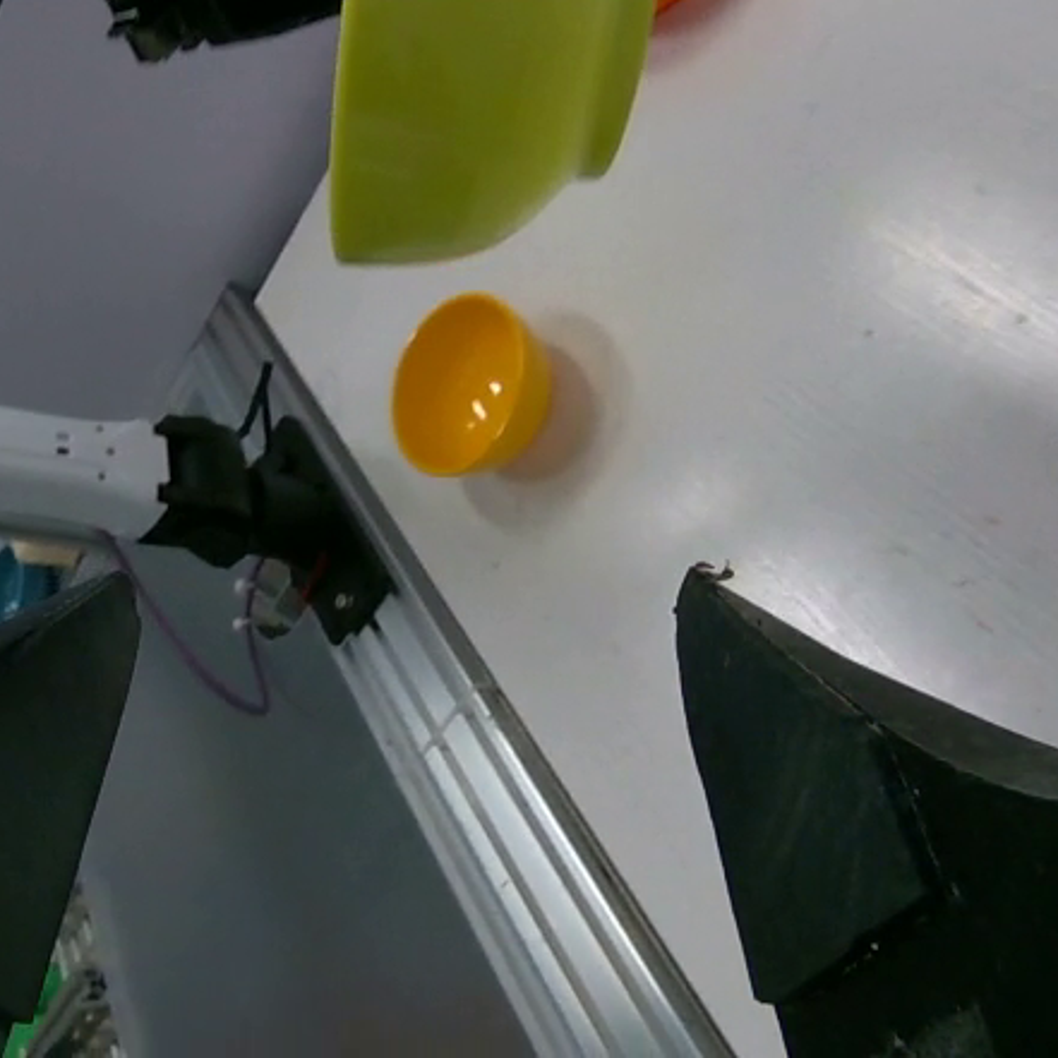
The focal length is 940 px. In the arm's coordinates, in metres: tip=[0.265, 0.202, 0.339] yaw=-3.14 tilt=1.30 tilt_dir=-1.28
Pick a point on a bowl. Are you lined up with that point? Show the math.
Bowl: pixel (495, 20)
Going straight down, the gripper lands at: (1040, 699)
Gap right in the picture ~ 0.016 m (measured parallel to the ground, though from here the point appears left of the landing spot)
Gap up in the picture ~ 0.107 m
Picture right, in the arm's axes = (cos(yaw), sin(yaw)) = (cos(-3.14), sin(-3.14)) = (-1.000, -0.002)
Picture up, in the arm's axes = (-sin(yaw), cos(yaw)) = (0.002, -1.000)
Move = gap right * picture right + gap up * picture up = 0.016 * (-1.000, -0.002) + 0.107 * (0.002, -1.000) = (-0.016, -0.107) m
Goal = tip + move = (0.265, 0.202) + (-0.016, -0.107) = (0.249, 0.095) m
Distance to move = sqrt((-0.016)**2 + (-0.107)**2) = 0.108 m
Lined up (within 0.02 m)? 0.108 >= 0.02, so no
